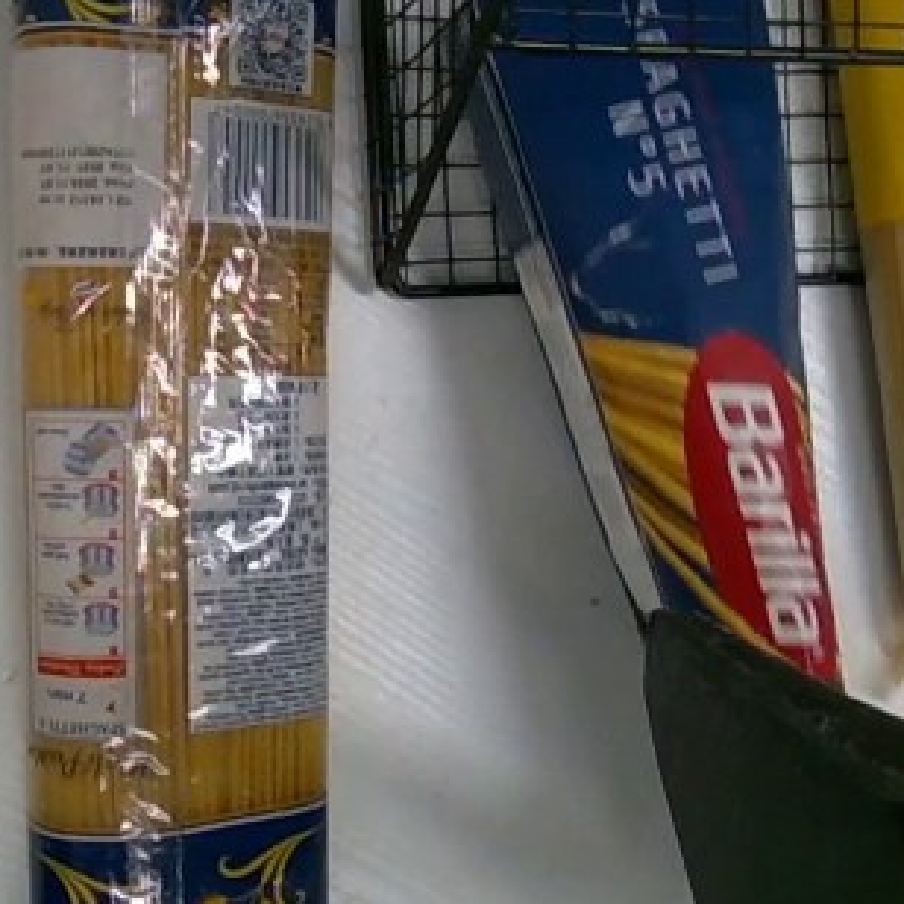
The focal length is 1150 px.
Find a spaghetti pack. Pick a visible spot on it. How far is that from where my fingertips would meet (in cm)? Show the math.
Where the fingertips would meet: at (294, 634), depth ≈ 14.9 cm
Spaghetti pack: at (171, 68), depth ≈ 26.3 cm
Ahead = object depth - fingertip depth = 26.3 - 14.9 = 11.4 cm
Right of the fingertips ≈ -3.3 cm
Down from the fingertips ≈ -11.7 cm
Distance = √(ahead² + right² + down²) = √(11.4² + (-3.3)² + (-11.7)²) = 16.7 cm
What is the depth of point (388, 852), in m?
0.33
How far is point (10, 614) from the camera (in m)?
0.29
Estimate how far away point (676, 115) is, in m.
0.27
